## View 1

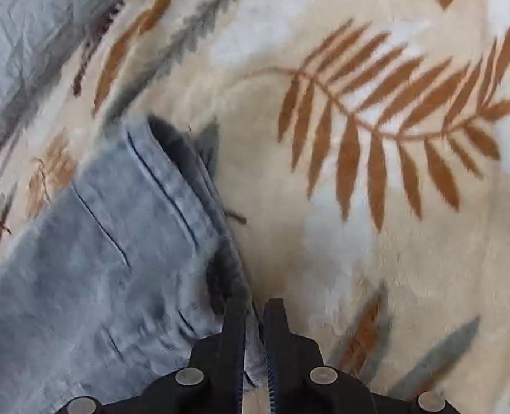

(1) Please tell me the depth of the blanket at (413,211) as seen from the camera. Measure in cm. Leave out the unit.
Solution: 15.3
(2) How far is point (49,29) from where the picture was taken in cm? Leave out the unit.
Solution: 41.7
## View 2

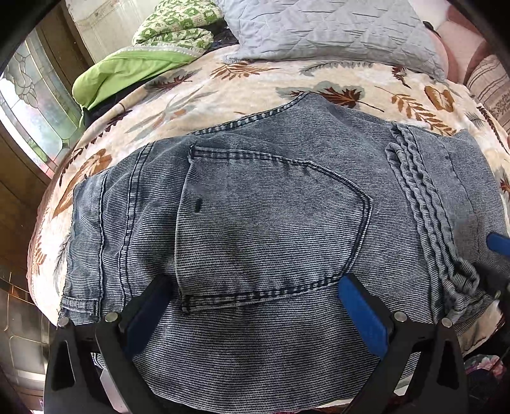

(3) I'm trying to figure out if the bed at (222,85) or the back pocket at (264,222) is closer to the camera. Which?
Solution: back pocket
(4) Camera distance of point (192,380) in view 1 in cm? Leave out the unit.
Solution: 7.2
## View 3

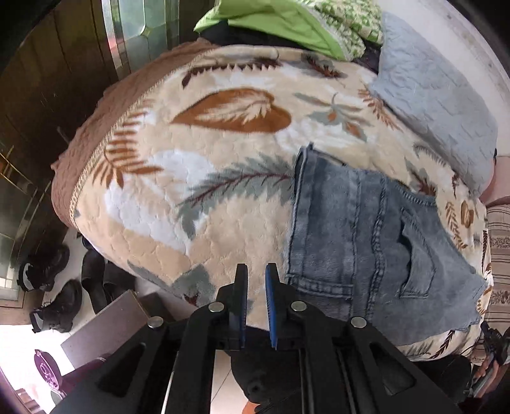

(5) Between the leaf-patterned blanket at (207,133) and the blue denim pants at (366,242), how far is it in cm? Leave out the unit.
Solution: 22.3
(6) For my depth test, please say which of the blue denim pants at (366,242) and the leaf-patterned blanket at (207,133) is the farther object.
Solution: leaf-patterned blanket
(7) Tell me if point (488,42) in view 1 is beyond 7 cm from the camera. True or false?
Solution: True.
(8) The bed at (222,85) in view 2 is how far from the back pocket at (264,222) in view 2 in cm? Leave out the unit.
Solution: 29.6
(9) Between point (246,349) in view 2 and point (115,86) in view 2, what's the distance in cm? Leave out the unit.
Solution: 60.1
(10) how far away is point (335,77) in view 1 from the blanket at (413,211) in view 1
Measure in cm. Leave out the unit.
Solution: 9.9
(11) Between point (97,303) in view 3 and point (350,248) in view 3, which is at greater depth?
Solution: point (97,303) in view 3
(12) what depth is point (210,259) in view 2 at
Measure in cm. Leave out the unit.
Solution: 9.7
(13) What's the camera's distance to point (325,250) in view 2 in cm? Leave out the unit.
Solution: 10.6
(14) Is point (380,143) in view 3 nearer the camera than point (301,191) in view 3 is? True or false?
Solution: False.
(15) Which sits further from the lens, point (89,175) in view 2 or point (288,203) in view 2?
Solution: point (89,175) in view 2
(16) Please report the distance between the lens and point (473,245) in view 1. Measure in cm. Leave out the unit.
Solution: 13.2
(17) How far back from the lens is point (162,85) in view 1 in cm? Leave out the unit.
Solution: 29.9
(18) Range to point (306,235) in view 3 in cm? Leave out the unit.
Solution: 17.3
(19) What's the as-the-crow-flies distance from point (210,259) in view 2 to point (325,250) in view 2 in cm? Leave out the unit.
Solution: 6.3
